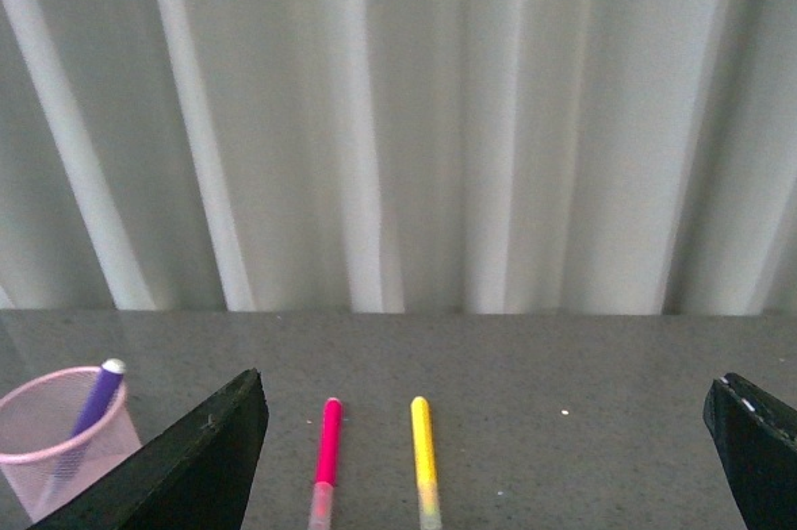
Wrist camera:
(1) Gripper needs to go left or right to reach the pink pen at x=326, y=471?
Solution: Left!
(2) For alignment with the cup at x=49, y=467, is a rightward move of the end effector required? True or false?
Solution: false
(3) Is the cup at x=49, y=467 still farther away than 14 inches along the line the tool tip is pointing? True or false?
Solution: false
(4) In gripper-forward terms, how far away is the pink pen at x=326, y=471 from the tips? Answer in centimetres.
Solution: Estimated 23.0 centimetres.
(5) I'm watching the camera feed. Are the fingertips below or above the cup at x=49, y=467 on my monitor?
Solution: The fingertips appear above the cup at x=49, y=467 in the 2D image.
